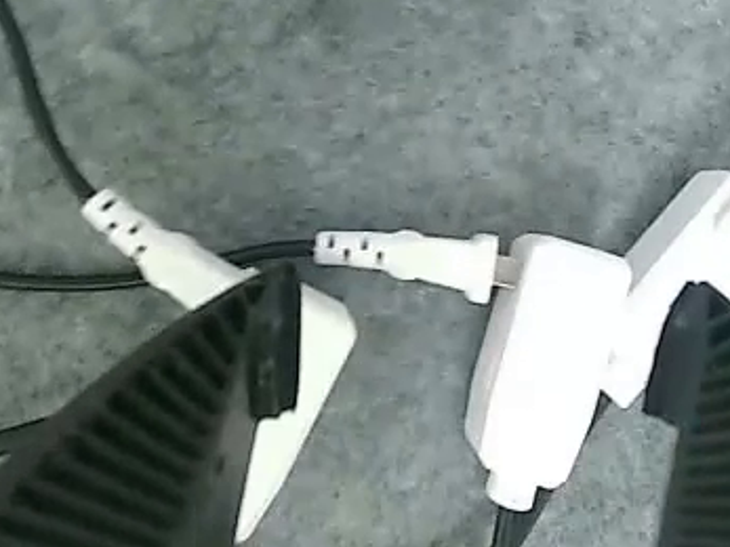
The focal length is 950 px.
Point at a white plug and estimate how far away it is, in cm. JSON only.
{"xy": [554, 325], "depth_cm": 19.3}
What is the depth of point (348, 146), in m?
0.216
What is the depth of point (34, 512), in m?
0.084
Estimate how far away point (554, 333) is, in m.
0.192
